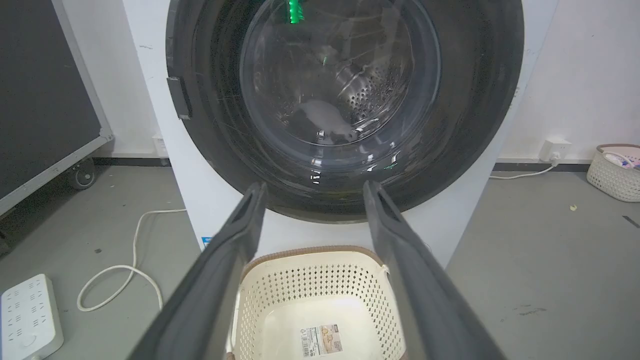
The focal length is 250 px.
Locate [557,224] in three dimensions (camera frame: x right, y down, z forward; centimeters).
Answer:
(81.6, 17.3, 80.1)

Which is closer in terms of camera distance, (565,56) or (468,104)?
(468,104)

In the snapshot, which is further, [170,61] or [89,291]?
[89,291]

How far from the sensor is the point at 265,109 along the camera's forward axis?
42.6cm

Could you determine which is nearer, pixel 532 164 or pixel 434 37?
pixel 434 37

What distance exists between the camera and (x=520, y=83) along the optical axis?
1.206ft

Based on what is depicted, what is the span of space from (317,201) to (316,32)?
27.7 cm

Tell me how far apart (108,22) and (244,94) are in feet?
2.739

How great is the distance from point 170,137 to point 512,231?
0.992 meters

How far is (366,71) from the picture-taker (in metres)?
0.405

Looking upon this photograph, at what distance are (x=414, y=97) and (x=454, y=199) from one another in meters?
0.230

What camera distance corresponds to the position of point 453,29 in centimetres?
31.4

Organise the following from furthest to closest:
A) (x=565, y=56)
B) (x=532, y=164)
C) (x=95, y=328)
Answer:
(x=532, y=164) → (x=565, y=56) → (x=95, y=328)

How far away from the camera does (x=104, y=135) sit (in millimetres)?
996

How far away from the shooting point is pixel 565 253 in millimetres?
701

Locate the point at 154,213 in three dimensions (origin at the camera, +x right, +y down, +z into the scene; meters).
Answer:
(-0.577, 0.139, 0.847)

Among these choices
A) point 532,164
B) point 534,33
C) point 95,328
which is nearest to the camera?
point 534,33

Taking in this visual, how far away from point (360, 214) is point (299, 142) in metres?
0.175

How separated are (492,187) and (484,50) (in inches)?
33.53

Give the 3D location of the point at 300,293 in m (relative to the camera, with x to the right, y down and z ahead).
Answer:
(-0.043, 0.279, 0.569)

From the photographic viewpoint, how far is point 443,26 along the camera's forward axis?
0.315 metres

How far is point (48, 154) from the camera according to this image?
0.770 meters

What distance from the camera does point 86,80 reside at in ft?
2.919
